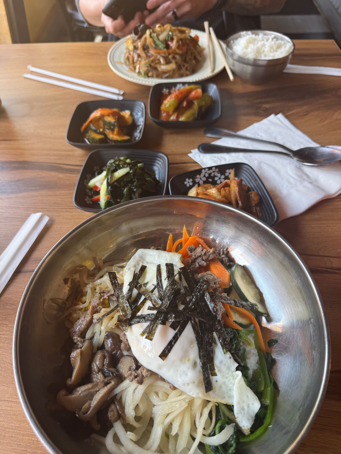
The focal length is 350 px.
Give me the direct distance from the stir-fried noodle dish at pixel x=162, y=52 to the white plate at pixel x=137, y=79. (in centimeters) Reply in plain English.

Straight line: 6.7 centimeters.

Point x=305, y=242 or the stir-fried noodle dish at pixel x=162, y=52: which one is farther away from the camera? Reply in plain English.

The stir-fried noodle dish at pixel x=162, y=52 is further away.

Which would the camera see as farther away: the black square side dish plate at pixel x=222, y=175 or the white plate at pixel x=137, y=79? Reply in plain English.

It's the white plate.

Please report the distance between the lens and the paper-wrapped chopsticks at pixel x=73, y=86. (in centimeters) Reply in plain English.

It's about 66.9 centimeters away.

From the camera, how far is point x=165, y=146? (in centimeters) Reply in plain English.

Approximately 57.1 centimeters.

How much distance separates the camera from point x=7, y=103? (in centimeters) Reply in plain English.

It's roughly 65.2 centimeters from the lens.

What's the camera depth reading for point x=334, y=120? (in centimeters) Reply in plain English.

Its depth is about 58.8 centimeters.

